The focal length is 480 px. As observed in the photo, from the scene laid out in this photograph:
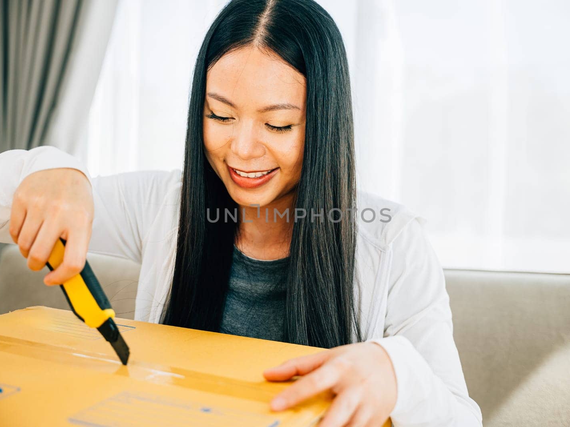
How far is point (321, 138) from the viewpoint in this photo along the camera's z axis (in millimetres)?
829

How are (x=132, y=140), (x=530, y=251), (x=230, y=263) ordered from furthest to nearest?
(x=132, y=140)
(x=530, y=251)
(x=230, y=263)

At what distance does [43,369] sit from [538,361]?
1095mm

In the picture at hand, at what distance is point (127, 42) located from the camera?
7.16 feet

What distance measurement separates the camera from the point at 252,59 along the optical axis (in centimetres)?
78

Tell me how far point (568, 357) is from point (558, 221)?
0.60 meters

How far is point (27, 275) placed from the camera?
1.63 metres

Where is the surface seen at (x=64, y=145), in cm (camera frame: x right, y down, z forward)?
(-95, -30, 210)

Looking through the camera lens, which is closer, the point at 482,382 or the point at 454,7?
the point at 482,382

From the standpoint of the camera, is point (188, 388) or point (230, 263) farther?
point (230, 263)

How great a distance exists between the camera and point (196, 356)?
0.54 metres

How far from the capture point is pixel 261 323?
3.04 ft

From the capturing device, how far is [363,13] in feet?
5.84

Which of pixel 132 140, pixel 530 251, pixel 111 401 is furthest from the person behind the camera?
pixel 132 140

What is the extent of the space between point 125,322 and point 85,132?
1.73 metres

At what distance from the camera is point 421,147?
5.61 feet

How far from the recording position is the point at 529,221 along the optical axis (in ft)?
5.26

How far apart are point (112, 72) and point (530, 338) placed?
1984mm

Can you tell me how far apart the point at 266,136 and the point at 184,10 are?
5.05 feet

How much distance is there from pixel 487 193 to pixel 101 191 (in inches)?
49.1

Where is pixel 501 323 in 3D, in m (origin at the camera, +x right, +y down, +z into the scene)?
(0.55, 0.28, 1.20)

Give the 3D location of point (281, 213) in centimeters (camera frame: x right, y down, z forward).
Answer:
(-1, 0, 101)

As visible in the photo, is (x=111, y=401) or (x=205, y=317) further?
(x=205, y=317)
